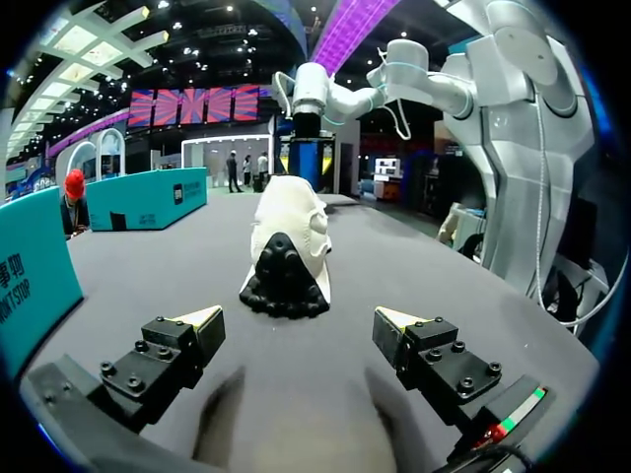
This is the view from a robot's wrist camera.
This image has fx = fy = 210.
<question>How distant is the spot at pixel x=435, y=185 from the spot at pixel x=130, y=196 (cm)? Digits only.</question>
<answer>500.4</answer>
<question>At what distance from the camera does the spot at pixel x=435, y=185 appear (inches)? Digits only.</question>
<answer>157.0</answer>
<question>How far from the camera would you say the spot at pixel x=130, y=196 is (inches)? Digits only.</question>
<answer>14.4</answer>
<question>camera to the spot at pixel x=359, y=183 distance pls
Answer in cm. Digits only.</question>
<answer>634.1</answer>
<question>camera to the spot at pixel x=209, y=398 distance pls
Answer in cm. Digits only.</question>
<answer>9.2</answer>
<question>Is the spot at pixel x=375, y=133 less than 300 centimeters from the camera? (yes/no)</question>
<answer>no</answer>
